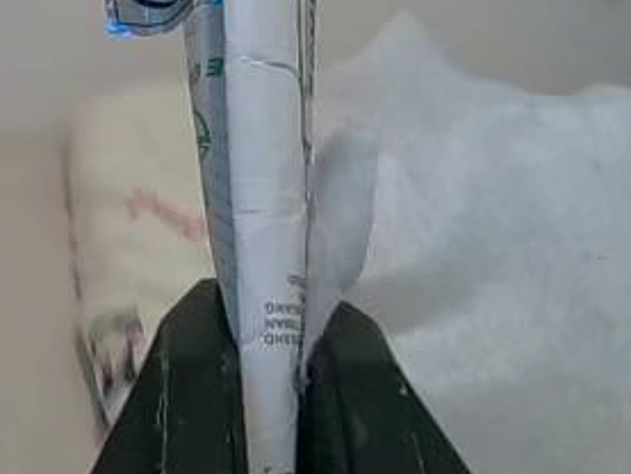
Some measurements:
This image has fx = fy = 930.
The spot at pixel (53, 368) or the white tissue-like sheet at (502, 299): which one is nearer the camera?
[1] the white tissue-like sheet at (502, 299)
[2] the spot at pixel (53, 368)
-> [1]
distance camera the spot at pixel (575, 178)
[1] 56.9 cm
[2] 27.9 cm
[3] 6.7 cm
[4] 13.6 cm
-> [4]
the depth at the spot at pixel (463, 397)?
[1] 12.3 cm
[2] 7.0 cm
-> [1]
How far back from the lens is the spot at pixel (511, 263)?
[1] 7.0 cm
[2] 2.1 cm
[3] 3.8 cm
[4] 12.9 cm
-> [4]
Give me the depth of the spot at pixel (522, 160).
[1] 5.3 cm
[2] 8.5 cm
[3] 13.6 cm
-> [3]
